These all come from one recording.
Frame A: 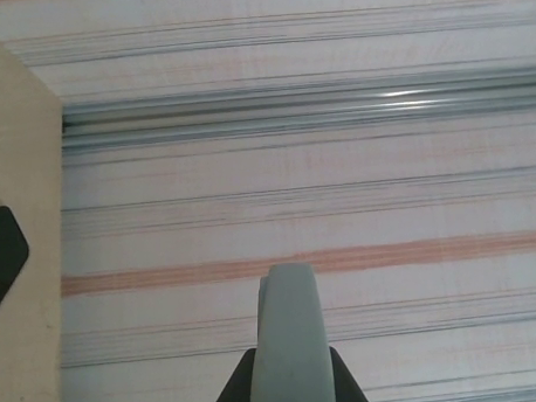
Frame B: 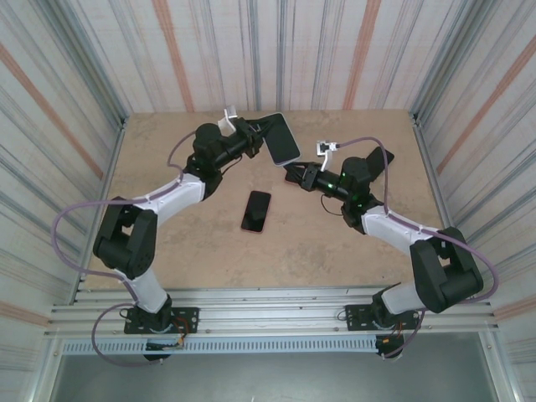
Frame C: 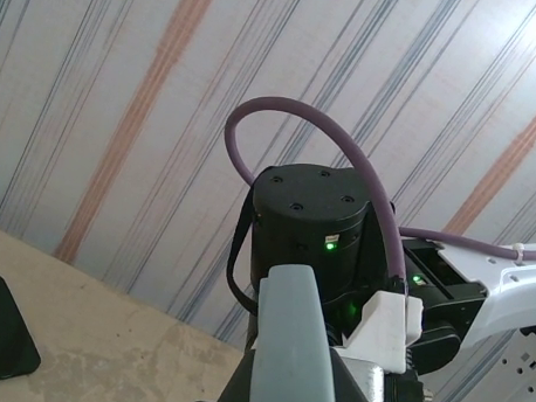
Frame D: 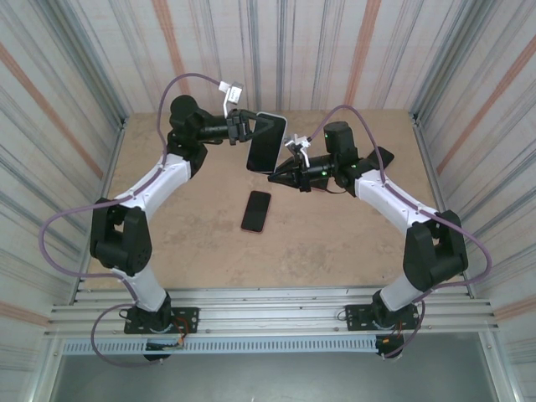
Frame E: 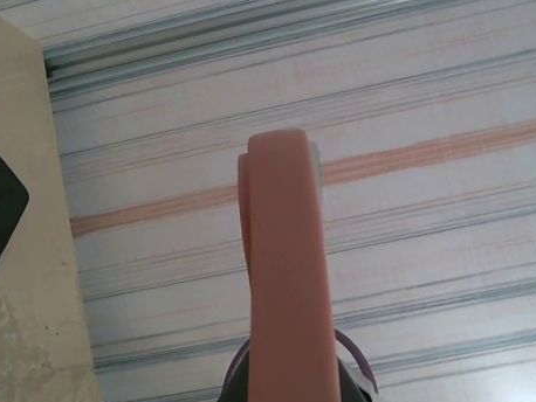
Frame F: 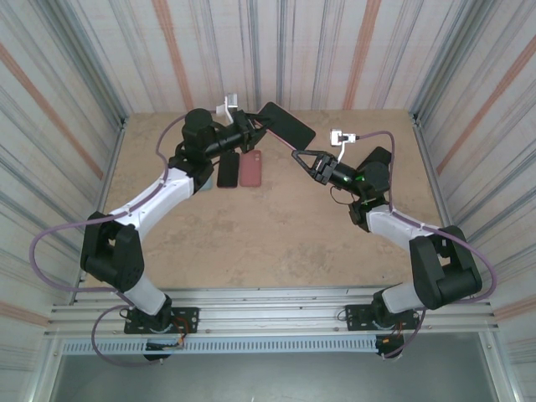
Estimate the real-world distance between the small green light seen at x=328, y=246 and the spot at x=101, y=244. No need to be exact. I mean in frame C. My estimate is 62 centimeters.
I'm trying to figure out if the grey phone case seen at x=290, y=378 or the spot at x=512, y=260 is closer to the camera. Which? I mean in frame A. The grey phone case seen at x=290, y=378 is closer to the camera.
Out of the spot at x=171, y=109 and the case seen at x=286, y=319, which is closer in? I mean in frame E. The case seen at x=286, y=319 is closest.
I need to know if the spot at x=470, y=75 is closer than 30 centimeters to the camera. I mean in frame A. No
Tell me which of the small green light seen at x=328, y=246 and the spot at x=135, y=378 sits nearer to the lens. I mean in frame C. Pretty sure it's the small green light seen at x=328, y=246.
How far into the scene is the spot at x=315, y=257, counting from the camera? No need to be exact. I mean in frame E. The depth is 8 centimeters.
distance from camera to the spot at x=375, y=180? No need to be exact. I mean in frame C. Somewhere near 19 centimeters.
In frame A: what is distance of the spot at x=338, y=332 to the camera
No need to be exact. The depth is 68 centimeters.
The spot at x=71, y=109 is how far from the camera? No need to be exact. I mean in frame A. The camera is 72 centimeters from the spot at x=71, y=109.
